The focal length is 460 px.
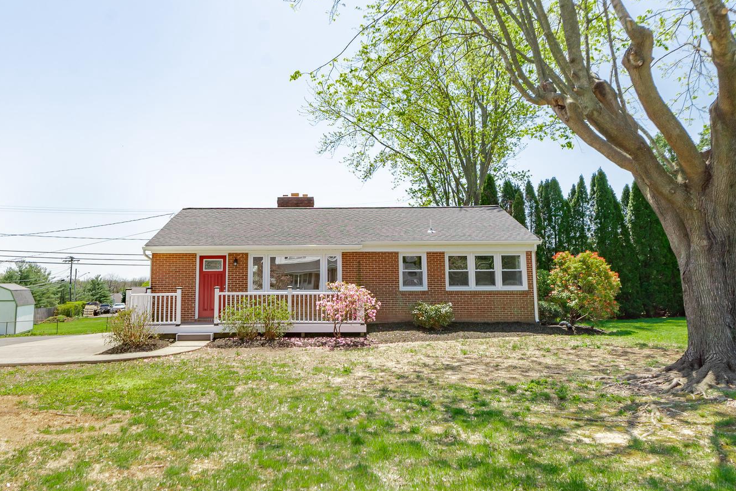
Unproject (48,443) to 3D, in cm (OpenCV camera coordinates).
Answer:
(-333, 205, 456)

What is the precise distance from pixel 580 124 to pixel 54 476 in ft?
26.4

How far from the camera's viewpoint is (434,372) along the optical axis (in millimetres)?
8567

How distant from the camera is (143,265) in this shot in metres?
47.7

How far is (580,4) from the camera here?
32.2 feet

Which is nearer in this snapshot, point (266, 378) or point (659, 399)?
point (659, 399)

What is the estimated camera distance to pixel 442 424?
546 cm

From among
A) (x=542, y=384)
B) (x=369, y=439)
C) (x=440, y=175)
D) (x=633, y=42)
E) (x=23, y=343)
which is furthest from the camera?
(x=440, y=175)

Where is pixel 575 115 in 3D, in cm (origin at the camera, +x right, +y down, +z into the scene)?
(322, -203, 738)

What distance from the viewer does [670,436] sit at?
16.3ft

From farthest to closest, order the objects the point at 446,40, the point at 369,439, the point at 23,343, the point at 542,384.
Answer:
the point at 23,343 > the point at 446,40 > the point at 542,384 > the point at 369,439

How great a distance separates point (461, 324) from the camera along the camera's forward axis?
16.2m

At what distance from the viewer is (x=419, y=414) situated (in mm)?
5891

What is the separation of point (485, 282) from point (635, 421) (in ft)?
38.0

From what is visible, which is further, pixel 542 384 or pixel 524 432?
pixel 542 384

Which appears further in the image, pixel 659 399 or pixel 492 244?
pixel 492 244

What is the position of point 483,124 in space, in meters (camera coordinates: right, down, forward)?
(6.41, -6.81, 26.10)

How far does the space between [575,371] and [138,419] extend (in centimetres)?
724

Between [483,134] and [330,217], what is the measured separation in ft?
39.8

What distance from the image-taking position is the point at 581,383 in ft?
24.9

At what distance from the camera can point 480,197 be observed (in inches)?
980

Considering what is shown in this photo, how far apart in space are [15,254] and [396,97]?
3962 cm

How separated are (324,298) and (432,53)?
7.66 m
